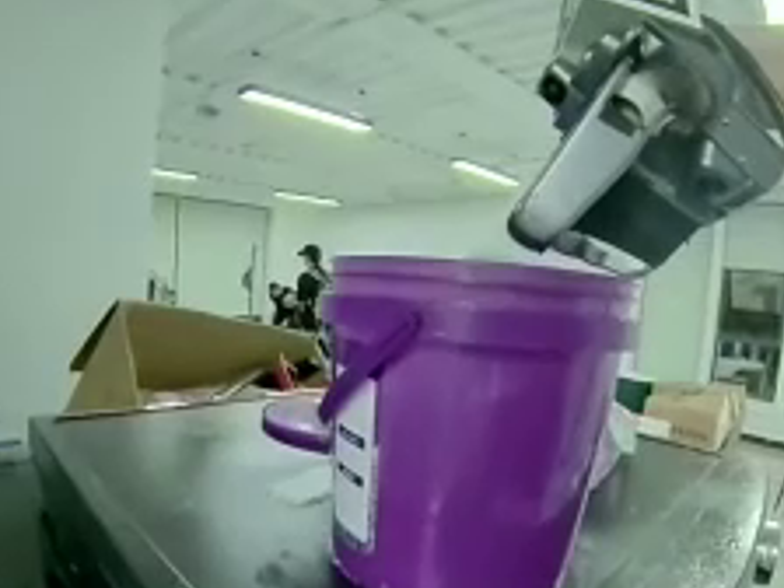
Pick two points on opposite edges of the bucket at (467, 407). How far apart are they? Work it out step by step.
True size ~ 12.6 cm
Edges: (327, 393), (586, 468)
Size in the image = sqrt((586 - 327)**2 + (468 - 393)**2) = 270 px
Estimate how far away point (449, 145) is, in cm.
450.2
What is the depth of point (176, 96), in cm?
378.1
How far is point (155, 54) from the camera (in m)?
1.433
